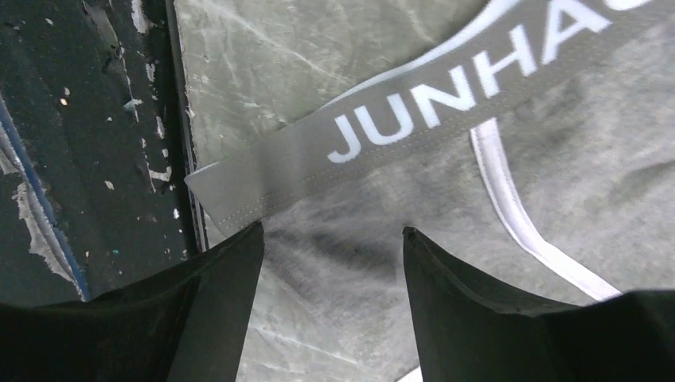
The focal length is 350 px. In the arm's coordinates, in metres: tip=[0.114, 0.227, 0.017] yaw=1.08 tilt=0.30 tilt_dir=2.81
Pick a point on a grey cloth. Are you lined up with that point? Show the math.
Grey cloth: at (589, 134)
Spot straight below the gripper: (332, 219)
Gap right in the picture ≈ 0.098 m
Gap up in the picture ≈ 0.043 m
Picture right, in the arm's axes = (cos(yaw), sin(yaw)) = (cos(1.08), sin(1.08)) = (0.471, 0.882)
Picture up, in the arm's axes = (-sin(yaw), cos(yaw)) = (-0.882, 0.471)
Move = gap right × picture right + gap up × picture up = 0.098 × (0.471, 0.882) + 0.043 × (-0.882, 0.471) = (0.008, 0.107) m
Target = tip + move = (0.114, 0.227) + (0.008, 0.107) = (0.122, 0.334) m
Length of the move = √(0.008² + 0.107²) = 0.107 m
Lined up (within 0.02 m)? 0.107 ≥ 0.02, so no
